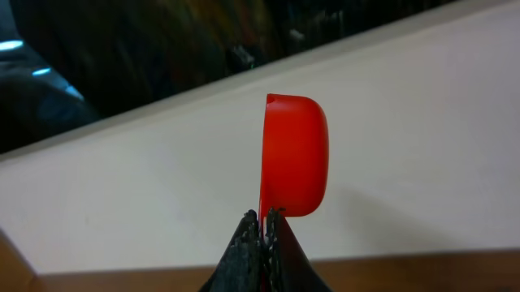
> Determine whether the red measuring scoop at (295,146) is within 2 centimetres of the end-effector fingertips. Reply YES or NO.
NO
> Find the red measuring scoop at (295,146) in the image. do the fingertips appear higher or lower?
lower
